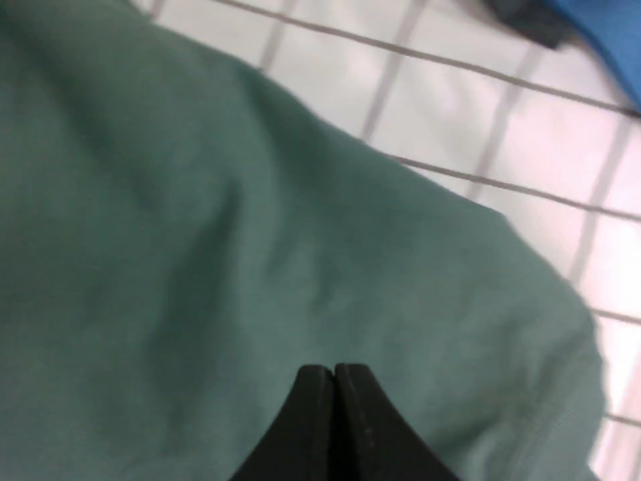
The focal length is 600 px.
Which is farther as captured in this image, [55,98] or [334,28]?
[334,28]

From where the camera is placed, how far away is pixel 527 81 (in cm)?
22.8

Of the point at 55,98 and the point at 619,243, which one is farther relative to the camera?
the point at 619,243

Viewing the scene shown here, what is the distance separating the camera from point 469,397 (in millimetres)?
222

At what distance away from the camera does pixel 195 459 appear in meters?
0.219

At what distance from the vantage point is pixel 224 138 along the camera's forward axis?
212 millimetres

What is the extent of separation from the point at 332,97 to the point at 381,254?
0.063 m

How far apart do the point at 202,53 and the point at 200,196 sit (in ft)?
0.169

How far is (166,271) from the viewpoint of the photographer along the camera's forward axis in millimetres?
214

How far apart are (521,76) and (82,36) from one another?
0.153 m

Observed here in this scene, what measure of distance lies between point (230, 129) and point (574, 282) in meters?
0.140

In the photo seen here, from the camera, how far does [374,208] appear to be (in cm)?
21.6

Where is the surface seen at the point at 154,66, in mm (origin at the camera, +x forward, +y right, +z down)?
(206, -56, -59)

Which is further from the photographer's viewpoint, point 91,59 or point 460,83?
point 460,83

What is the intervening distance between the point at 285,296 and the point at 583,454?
12.8 cm

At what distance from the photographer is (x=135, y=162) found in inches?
8.13

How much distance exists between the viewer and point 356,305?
218 millimetres

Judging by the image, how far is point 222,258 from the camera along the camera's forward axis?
213mm

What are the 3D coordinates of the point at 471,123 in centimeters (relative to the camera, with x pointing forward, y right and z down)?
(22.9, 5.7, -4.4)

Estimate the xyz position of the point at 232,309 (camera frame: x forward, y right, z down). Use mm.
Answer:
(214, -31, 25)
